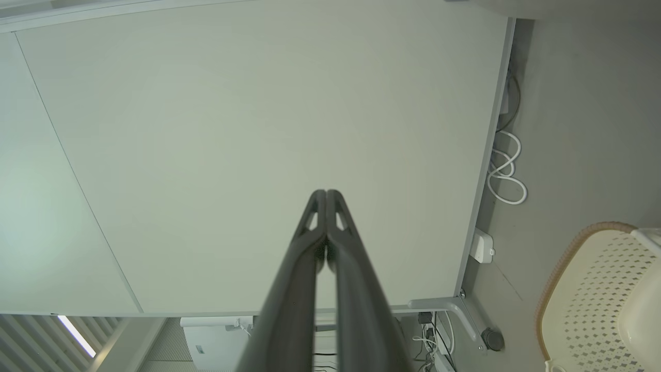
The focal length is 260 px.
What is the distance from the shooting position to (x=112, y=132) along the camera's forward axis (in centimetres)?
63.4

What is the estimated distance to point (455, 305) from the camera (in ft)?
2.930

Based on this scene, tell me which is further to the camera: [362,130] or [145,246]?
[145,246]

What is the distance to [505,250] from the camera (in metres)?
0.732

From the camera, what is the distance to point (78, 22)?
528mm

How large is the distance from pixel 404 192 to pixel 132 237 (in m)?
0.845

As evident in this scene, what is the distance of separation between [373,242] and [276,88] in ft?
1.736

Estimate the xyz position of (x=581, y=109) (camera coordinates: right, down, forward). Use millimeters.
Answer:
(497, -147, 473)

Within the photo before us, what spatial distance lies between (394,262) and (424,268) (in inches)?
4.28

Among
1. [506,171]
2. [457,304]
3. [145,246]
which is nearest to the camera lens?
[506,171]

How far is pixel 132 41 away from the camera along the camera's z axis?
0.550m

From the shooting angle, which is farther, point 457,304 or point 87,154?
point 457,304

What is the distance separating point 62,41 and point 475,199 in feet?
3.701

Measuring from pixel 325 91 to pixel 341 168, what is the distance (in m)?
0.202

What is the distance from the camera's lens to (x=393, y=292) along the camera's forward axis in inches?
35.36

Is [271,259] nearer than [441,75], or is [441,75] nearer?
[441,75]

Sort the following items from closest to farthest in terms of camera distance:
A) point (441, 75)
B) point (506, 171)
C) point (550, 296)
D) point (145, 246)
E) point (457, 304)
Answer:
point (550, 296) < point (441, 75) < point (506, 171) < point (145, 246) < point (457, 304)

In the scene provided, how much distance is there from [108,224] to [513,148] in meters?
1.199

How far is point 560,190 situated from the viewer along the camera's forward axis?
535mm

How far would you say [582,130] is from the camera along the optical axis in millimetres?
474

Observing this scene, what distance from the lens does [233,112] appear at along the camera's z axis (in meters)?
0.624

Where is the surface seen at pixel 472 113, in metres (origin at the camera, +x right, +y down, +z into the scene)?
(0.364, -0.178, 0.634)

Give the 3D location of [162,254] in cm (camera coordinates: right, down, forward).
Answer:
(-53.8, 23.0, 80.8)
